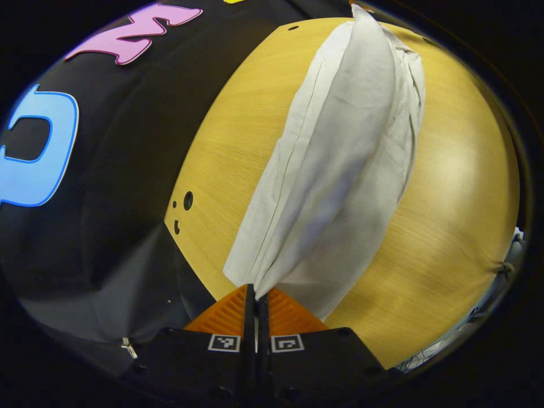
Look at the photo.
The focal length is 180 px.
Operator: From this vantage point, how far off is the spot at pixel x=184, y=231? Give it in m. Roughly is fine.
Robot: Roughly 0.47 m.
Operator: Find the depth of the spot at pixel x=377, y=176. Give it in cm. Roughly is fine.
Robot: Close to 15 cm.
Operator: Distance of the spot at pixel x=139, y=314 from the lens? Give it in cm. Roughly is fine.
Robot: That's 37 cm.
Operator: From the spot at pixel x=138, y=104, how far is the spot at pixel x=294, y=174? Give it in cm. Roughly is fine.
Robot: 45 cm or so.
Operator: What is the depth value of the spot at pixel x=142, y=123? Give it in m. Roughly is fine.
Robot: Its depth is about 0.35 m.
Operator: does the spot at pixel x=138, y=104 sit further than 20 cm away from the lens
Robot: Yes.
